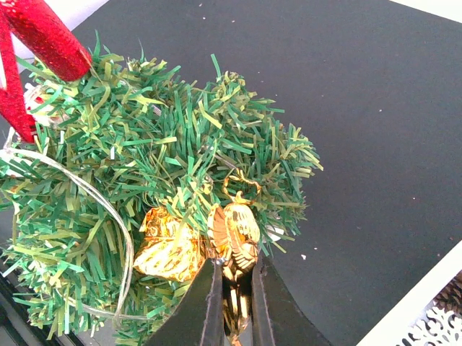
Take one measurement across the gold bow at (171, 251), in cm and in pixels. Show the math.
Actual size: about 2.8 cm
Edges: (166, 279), (178, 218)
Size in the image = sqrt((178 - 166)^2 + (279 - 218)^2) = 62 px
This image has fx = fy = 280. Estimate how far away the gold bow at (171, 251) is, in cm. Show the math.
Depth = focal length * actual size / size in the image = 280 * 2.8 / 62 = 12.6 cm
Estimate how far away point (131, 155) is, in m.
0.121
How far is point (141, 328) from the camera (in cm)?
14.0
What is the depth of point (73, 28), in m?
0.565
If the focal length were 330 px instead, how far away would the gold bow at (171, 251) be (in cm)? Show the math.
Depth = focal length * actual size / size in the image = 330 * 2.8 / 62 = 14.9 cm
